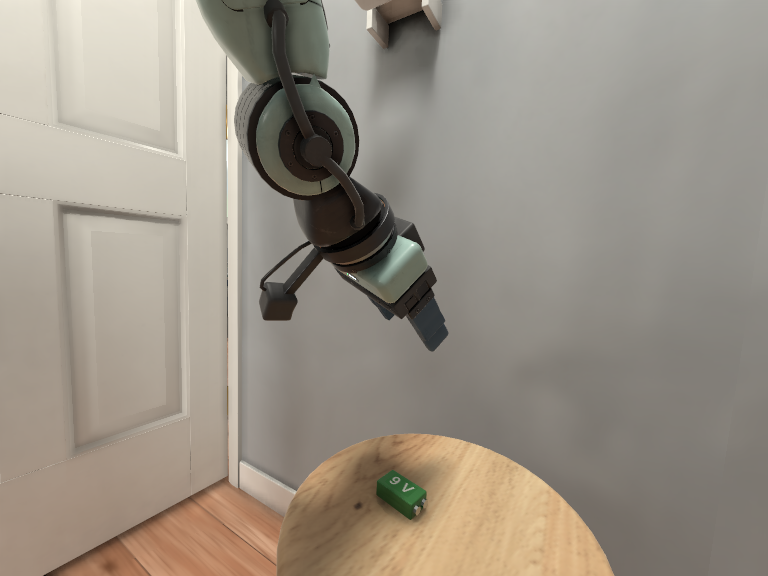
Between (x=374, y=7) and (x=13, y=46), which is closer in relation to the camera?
(x=374, y=7)

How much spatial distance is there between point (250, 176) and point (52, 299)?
0.49m

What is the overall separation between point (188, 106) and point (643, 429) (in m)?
1.14

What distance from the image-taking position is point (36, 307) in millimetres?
612

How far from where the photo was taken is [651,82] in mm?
416

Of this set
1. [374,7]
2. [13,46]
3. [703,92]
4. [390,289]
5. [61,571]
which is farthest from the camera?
[61,571]

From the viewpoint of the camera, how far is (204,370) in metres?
0.88

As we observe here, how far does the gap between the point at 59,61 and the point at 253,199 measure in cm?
41.9

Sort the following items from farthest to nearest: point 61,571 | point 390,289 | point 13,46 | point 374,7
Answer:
point 61,571 > point 13,46 > point 374,7 > point 390,289

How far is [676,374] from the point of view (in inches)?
16.52

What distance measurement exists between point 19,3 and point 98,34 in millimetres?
109

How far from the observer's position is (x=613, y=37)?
433 millimetres

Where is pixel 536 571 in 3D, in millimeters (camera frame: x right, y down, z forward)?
(123, 228, 253)

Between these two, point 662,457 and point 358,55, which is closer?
point 662,457

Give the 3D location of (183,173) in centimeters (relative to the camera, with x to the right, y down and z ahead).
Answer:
(-50.8, -29.0, 79.7)

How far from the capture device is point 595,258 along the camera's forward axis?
45.8cm

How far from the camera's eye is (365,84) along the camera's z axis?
640 millimetres

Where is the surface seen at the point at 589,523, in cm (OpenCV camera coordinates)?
(31.5, 36.1, 48.1)

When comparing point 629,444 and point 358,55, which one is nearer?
point 629,444

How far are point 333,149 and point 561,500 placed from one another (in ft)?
1.30

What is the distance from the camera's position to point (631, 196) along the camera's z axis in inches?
17.05

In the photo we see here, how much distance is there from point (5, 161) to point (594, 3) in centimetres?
100.0

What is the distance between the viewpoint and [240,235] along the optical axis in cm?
86.8
